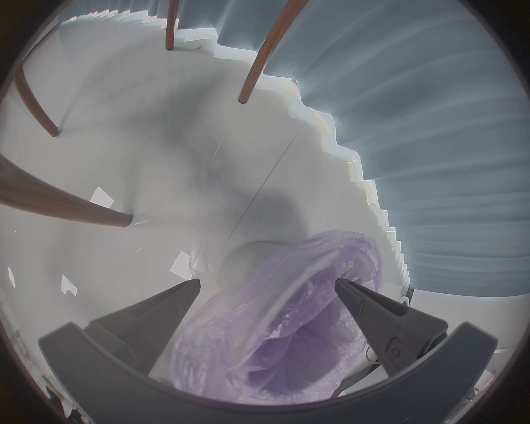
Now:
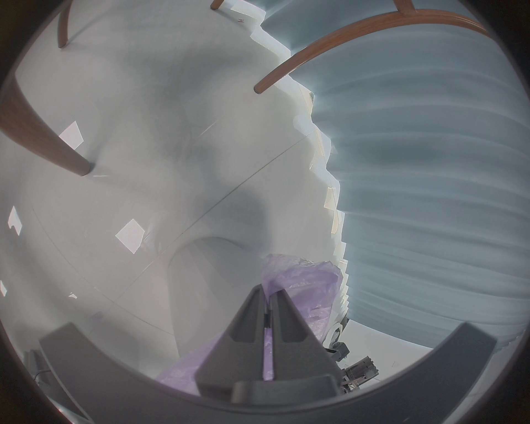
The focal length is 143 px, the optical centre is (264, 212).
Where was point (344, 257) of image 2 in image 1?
[390, 224]
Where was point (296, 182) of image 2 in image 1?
[313, 168]
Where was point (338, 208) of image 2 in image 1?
[365, 178]
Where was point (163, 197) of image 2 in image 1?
[198, 222]
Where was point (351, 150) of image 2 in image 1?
[353, 116]
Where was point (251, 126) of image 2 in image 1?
[250, 134]
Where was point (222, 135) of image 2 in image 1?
[229, 152]
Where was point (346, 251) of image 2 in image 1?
[389, 218]
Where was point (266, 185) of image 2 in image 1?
[285, 180]
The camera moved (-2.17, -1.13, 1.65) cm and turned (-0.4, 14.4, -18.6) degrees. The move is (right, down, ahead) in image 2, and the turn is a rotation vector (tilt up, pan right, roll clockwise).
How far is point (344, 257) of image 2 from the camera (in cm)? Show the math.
Match in image 1: (390, 224)
Lens distortion: too large to triangulate
Estimated depth ~ 82.9 cm
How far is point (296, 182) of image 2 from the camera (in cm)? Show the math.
Match in image 1: (313, 168)
Lens distortion: small
Without the rotation = (313, 168) rotated by (0.4, -14.4, 18.6) degrees = (287, 181)
Parallax in x = 287 - 296 = -9 px, too small to triangulate
Estimated depth ~ 47.1 cm
